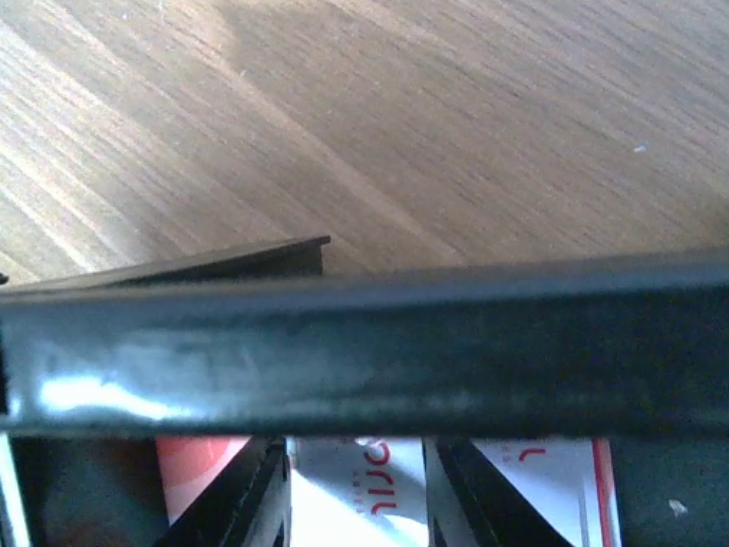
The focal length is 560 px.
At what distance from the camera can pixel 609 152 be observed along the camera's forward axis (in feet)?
0.33

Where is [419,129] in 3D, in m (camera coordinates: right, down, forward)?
(0.011, -0.028, 0.108)

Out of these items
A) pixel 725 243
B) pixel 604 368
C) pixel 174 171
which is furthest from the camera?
pixel 174 171

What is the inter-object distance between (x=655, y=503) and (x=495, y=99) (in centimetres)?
8.1

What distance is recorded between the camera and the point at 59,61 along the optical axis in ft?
0.40

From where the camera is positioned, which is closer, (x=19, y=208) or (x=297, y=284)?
(x=297, y=284)

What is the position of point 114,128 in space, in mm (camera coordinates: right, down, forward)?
(-55, -32, 121)

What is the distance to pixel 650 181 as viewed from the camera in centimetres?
10.1

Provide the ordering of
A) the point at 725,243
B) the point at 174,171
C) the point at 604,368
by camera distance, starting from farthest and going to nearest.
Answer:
the point at 174,171 → the point at 725,243 → the point at 604,368

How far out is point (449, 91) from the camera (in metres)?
0.11

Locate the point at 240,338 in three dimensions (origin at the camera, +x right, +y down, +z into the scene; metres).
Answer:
(-0.008, 0.004, 0.037)

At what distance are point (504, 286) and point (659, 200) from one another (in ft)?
0.26

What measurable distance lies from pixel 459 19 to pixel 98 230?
0.09 metres

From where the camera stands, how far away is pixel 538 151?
0.341 feet

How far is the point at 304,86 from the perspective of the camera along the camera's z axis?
0.365 ft

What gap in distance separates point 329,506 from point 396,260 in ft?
0.16

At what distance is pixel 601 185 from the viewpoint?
102 mm

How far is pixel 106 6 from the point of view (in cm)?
11.8

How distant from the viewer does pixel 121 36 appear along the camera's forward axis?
0.386ft

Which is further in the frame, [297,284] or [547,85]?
[547,85]

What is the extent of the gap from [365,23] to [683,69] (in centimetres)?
5.8

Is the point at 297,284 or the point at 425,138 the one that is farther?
the point at 425,138
